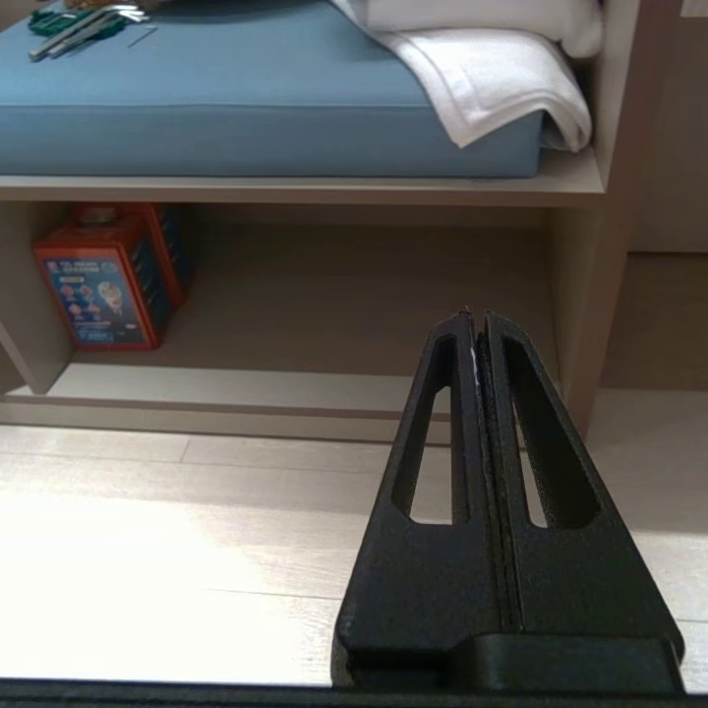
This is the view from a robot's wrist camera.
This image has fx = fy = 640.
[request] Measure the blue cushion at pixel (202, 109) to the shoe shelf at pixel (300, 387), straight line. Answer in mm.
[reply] 424 mm.
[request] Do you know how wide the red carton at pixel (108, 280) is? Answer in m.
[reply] 0.156 m.
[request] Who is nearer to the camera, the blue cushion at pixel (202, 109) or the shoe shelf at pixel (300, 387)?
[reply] The blue cushion.
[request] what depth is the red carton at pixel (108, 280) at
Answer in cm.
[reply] 94.1 cm.
